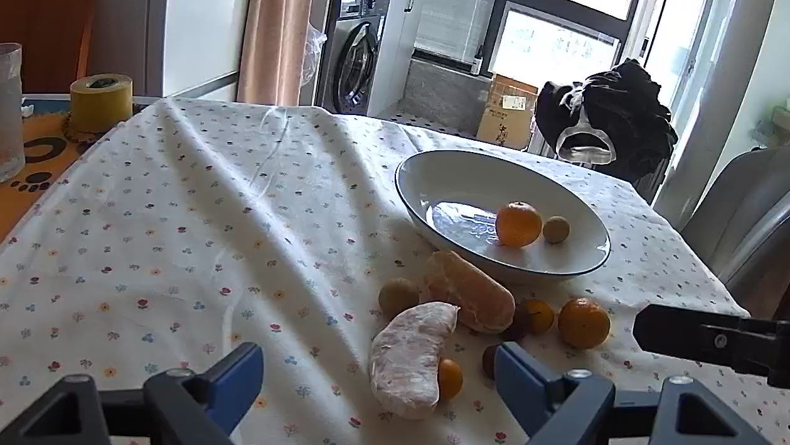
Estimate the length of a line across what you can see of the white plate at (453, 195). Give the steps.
Actual size ≈ 20.0 cm
Opposite edges: (401, 163), (596, 268)
Size in pixels = √((596 - 401)² + (268 - 163)²) = 221 px
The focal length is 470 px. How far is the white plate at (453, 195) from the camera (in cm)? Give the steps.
Depth = focal length · actual size / size in pixels = 470 · 20.0 / 221 = 42.5 cm
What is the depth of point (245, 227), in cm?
35.1
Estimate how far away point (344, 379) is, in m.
0.261
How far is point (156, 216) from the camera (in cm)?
34.9
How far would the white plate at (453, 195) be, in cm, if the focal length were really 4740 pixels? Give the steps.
Depth = focal length · actual size / size in pixels = 4740 · 20.0 / 221 = 429.0 cm
